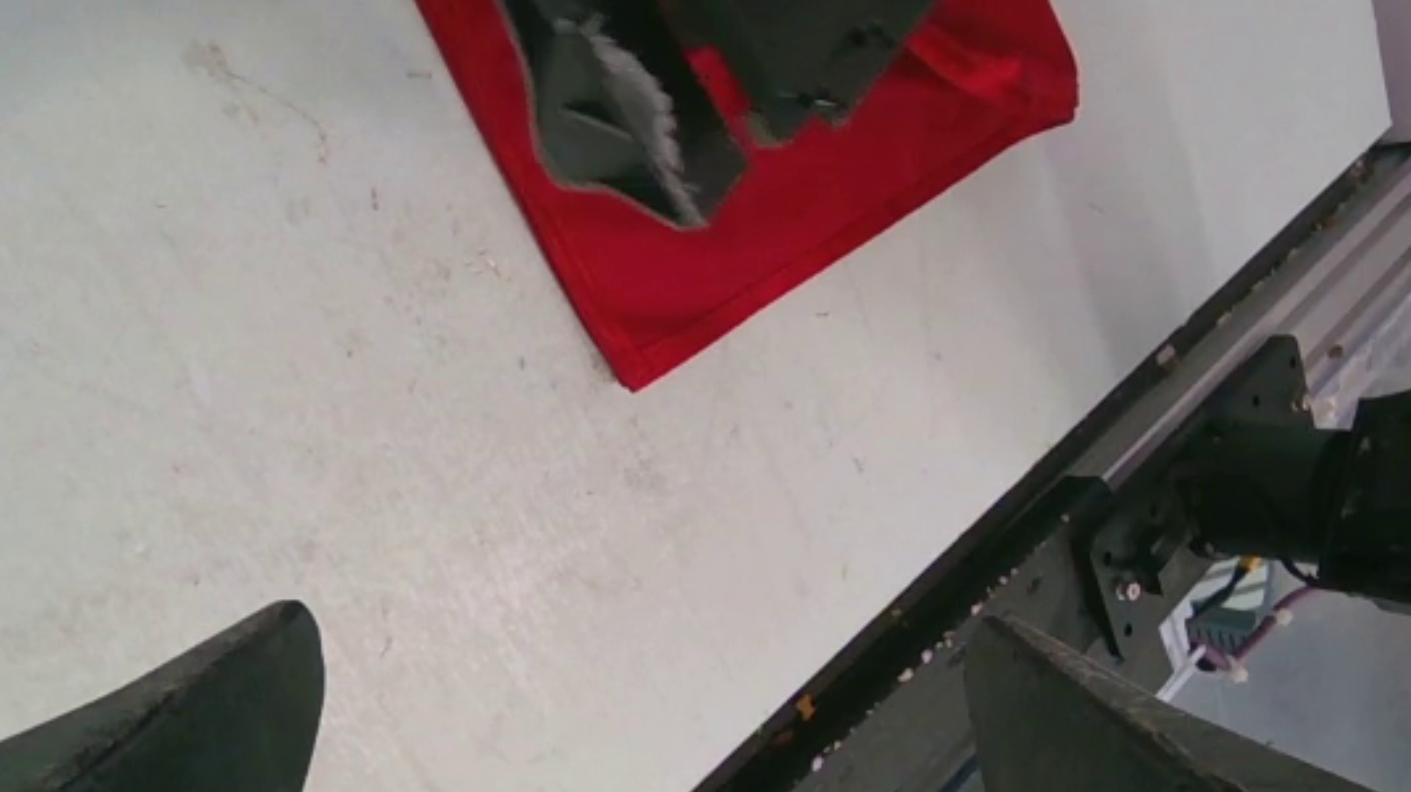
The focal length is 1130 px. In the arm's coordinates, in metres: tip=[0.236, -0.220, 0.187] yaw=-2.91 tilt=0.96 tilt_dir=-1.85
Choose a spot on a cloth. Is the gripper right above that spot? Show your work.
Cloth: pixel (662, 282)
Going straight down, the gripper lands at: (251, 527)
Offset right in the picture ≈ 0.130 m
Offset up in the picture ≈ 0.070 m
Picture right, in the arm's axes = (cos(yaw), sin(yaw)) = (cos(-2.91), sin(-2.91)) = (-0.973, -0.230)
Picture up, in the arm's axes = (-sin(yaw), cos(yaw)) = (0.230, -0.973)
Move = offset right × picture right + offset up × picture up = 0.130 × (-0.973, -0.230) + 0.070 × (0.230, -0.973) = (-0.110, -0.098) m
Goal = tip + move = (0.236, -0.220) + (-0.110, -0.098) = (0.126, -0.318) m
Length of the move = √((-0.110)² + (-0.098)²) = 0.147 m
Lined up (within 0.02 m)? 0.147 ≥ 0.02, so no
